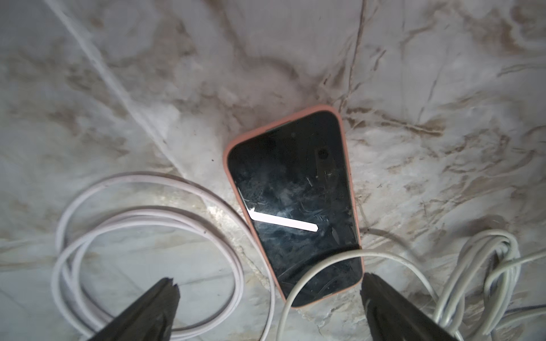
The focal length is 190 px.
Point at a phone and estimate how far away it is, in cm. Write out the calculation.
Location: (285, 164)
Opposite edges: (248, 223), (350, 180)
Span in pixels = √((350 − 248)² + (223 − 180)²) = 111 px
True span ≈ 7.3 cm
Distance = focal length × true span ÷ span in pixels = 190 × 7.3 ÷ 111 = 12.5 cm
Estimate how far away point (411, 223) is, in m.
0.17
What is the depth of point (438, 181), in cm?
15.3
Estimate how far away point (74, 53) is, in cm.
9.2
